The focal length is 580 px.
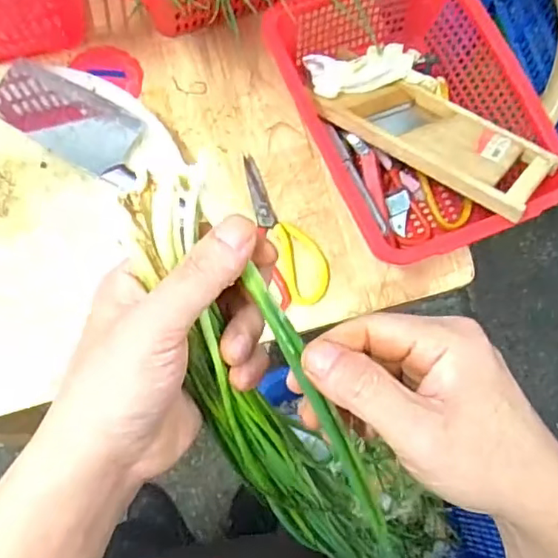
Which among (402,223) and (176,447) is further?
(402,223)

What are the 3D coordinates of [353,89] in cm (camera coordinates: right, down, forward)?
(9.0, -22.8, 72.0)

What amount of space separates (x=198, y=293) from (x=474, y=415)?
0.130 m

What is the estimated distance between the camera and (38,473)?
0.837 ft

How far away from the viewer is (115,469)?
0.266m

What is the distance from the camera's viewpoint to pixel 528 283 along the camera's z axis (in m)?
1.496

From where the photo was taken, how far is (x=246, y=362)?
11.39 inches

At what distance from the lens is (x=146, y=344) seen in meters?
0.250

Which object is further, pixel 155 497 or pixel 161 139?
pixel 155 497

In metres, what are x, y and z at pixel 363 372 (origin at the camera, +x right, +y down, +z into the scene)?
(0.037, 0.041, 0.255)

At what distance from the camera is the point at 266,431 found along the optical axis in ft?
1.000

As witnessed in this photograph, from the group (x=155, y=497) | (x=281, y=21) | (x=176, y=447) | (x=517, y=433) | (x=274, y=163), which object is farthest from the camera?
(x=155, y=497)

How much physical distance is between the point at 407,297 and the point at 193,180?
463 millimetres

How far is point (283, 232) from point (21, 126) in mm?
322

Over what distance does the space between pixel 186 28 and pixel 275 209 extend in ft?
0.832

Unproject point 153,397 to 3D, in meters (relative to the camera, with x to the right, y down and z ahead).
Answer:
(-0.055, 0.052, 0.255)

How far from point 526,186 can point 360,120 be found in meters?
0.199

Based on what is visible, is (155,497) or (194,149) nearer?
(194,149)

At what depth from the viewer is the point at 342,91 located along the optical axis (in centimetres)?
70.6

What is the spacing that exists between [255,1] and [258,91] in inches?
4.90

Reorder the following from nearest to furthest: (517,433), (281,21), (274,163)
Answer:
(517,433) < (281,21) < (274,163)

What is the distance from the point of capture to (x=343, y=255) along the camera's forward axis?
28.00 inches

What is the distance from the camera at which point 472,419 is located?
0.245 m
